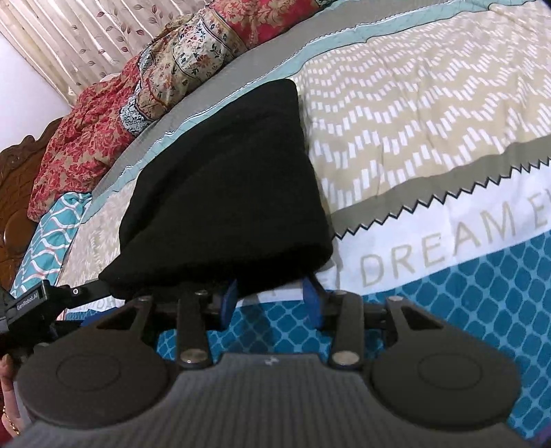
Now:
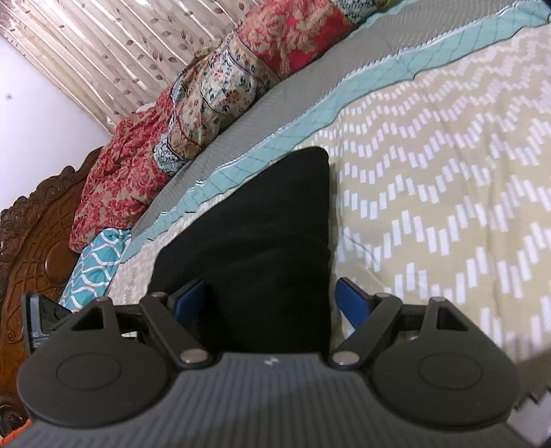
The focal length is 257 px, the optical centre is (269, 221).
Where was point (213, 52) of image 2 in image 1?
[184, 25]
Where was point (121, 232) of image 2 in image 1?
[80, 195]
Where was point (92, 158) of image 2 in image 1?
[52, 128]
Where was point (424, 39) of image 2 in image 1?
[379, 18]
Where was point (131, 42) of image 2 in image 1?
[102, 14]
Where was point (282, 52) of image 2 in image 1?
[252, 24]
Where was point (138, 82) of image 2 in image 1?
[104, 53]
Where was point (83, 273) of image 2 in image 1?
[43, 237]
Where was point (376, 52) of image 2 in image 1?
[337, 27]
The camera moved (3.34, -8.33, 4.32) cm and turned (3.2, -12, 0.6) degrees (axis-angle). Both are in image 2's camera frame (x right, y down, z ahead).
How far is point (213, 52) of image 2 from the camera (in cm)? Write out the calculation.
Match in image 1: (184, 25)
Lens distortion: too large to triangulate
Depth: about 76.2 cm
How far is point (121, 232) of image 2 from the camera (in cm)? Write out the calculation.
Match in image 1: (80, 195)
Lens distortion: too large to triangulate
Depth: about 86.6 cm
